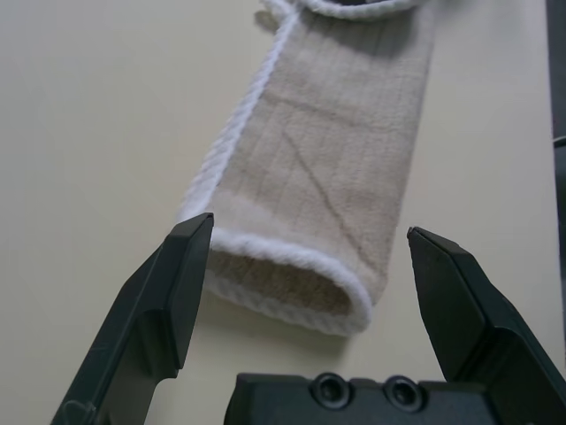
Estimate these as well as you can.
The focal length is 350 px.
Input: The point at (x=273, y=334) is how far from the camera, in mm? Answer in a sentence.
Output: Seen from the camera, the point at (x=273, y=334) lies at a depth of 189 millimeters.
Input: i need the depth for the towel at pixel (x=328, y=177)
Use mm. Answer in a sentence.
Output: The towel at pixel (x=328, y=177) is at a depth of 206 millimeters.
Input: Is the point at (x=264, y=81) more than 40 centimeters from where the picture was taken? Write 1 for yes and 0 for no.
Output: 0
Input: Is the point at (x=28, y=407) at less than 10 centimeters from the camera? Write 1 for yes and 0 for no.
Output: 0
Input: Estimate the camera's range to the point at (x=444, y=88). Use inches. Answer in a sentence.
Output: The point at (x=444, y=88) is at a depth of 10.1 inches.
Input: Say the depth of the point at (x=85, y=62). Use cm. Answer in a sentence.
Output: Measured from the camera, the point at (x=85, y=62) is 26.8 centimeters away.
